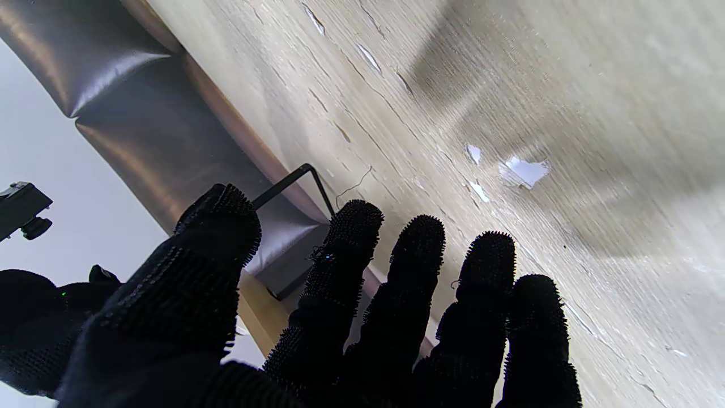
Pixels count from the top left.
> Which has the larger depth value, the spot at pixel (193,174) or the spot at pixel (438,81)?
spot at pixel (193,174)
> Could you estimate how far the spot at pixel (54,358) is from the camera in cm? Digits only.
18.8
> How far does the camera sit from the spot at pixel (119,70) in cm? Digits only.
52.2
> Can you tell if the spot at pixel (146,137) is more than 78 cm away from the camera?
nope
